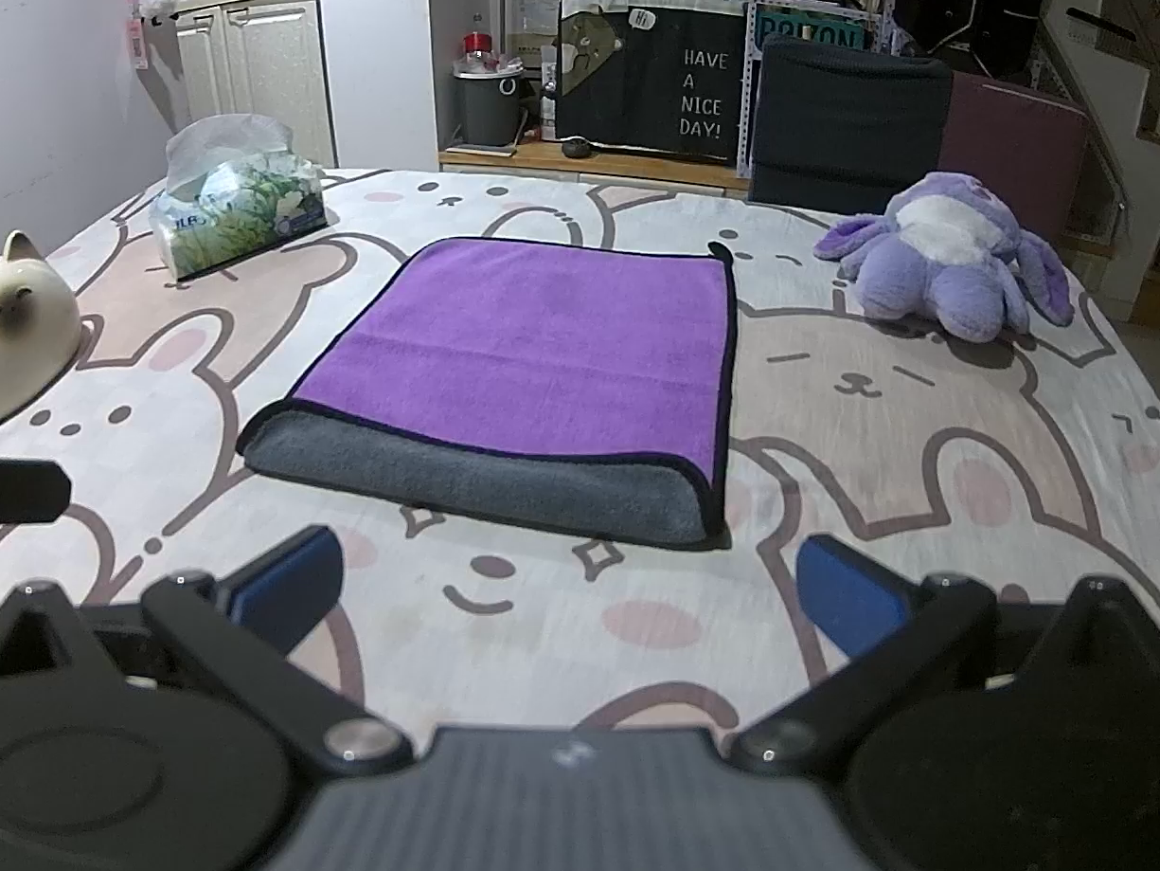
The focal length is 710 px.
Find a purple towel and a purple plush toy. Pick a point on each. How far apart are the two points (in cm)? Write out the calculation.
Purple towel: at (516, 349), depth ≈ 51.2 cm
Purple plush toy: at (942, 250), depth ≈ 52.0 cm
Offset in the image plane ≈ 35.8 cm
Depth offset = 52.0 - 51.2 = 0.8 cm
Distance = √(offset in the image plane² + depth offset²) = √(35.8² + 0.8²) = 35.8 cm
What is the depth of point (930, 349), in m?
0.522
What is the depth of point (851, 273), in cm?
60.0
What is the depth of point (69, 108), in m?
0.931
